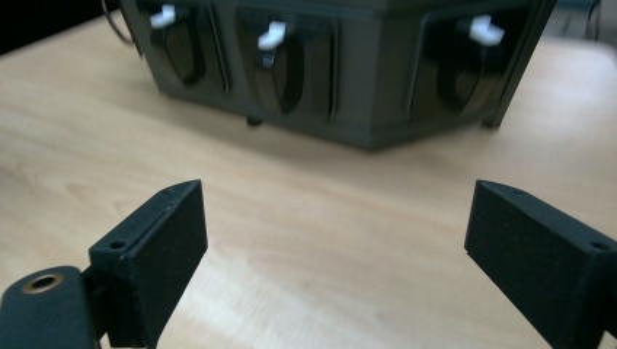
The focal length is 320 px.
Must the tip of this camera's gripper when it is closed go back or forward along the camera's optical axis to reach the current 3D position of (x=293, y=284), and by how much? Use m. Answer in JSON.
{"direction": "forward", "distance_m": 0.114}

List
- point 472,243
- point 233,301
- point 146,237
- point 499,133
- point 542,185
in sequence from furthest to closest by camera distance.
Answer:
point 499,133 → point 542,185 → point 233,301 → point 472,243 → point 146,237

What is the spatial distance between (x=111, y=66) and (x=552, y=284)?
0.61 meters

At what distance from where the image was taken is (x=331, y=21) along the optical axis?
0.26 metres

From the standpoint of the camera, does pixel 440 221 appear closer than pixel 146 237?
No

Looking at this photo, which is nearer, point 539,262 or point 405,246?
point 539,262

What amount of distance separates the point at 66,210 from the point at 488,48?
0.39 metres

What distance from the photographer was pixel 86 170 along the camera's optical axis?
1.064ft

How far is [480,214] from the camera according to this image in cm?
9.3

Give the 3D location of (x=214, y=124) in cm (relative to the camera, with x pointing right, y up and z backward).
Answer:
(-11.1, 6.0, -37.5)

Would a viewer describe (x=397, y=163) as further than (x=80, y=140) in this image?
No

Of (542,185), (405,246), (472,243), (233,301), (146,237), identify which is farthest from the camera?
(542,185)

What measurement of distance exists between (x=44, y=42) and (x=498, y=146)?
2.616ft

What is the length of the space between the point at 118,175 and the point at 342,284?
0.25 m

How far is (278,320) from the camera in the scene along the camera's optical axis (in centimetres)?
20.9

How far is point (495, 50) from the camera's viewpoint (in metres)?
0.26

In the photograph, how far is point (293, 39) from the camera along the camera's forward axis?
27.7 cm

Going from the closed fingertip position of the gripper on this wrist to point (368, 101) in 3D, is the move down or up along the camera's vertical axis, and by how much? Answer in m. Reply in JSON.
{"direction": "up", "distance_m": 0.074}

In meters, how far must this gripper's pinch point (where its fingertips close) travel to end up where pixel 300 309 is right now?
0.13

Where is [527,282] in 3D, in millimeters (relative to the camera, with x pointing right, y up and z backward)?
(54, -27, -78)

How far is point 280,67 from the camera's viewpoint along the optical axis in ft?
0.92

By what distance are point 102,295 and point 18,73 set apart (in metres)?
0.65

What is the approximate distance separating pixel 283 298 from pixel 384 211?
4.37 inches

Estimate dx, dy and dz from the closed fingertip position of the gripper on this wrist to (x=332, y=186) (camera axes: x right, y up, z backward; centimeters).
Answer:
(1.4, -0.5, -18.1)

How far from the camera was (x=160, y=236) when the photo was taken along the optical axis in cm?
7.2

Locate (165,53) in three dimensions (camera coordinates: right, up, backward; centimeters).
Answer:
(-15.5, 13.2, -34.1)

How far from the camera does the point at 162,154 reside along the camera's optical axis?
338mm
